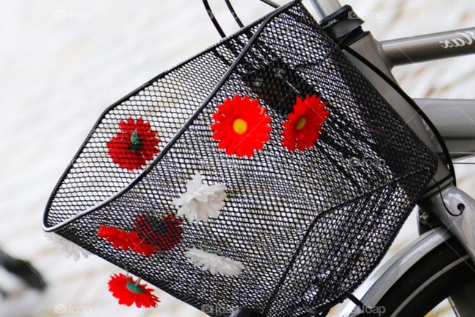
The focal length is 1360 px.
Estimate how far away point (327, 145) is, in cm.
124.5
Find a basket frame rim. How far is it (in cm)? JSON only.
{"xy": [179, 132], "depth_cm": 113.5}
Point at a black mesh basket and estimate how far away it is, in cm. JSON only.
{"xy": [261, 196], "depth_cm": 120.7}
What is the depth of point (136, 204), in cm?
117.5
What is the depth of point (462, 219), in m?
1.380
